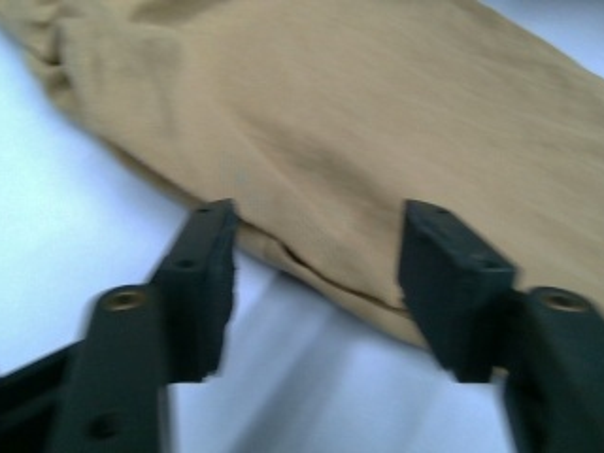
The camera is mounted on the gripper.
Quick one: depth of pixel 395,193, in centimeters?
about 14.8 centimeters

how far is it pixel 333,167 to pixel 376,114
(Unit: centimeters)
about 3.4 centimeters

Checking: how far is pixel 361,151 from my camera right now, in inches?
about 6.1 inches

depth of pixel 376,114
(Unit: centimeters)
about 16.6 centimeters

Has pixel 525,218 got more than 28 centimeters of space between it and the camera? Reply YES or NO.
NO

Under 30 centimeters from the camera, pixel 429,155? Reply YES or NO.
YES

